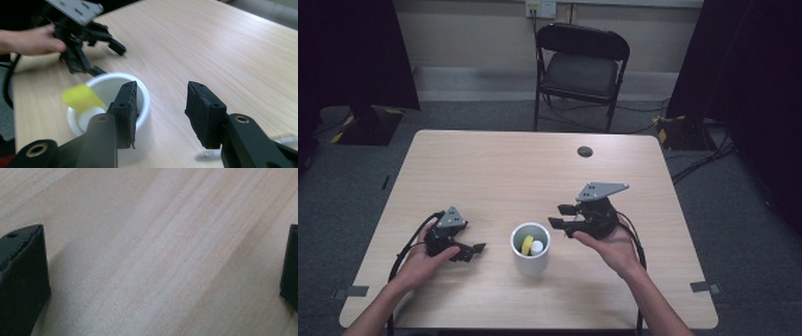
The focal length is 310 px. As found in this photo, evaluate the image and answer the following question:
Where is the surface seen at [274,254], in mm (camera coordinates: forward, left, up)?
(114, -45, -1)

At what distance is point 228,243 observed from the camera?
115 mm

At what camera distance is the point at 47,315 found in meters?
0.102

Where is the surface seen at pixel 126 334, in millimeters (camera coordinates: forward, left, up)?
(101, 7, -26)

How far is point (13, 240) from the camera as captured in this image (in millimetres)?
74

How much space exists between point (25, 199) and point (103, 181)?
32 mm

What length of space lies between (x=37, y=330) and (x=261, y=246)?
0.084 metres

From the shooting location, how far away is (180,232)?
0.116 meters

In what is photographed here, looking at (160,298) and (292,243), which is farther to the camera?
(160,298)

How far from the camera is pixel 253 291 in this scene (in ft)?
0.354

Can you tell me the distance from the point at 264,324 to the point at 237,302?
0.010m

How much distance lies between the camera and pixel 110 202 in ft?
0.392

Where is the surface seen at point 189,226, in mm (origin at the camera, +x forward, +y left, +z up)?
(117, -15, 10)

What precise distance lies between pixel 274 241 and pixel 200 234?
28 mm

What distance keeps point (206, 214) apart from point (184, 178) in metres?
0.018

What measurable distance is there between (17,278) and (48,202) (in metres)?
0.057

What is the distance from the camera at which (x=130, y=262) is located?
110mm

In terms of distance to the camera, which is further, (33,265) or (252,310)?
(252,310)

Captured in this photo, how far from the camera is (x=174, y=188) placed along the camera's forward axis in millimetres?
123

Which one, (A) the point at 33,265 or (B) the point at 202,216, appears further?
(B) the point at 202,216

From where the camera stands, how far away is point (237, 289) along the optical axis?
108mm
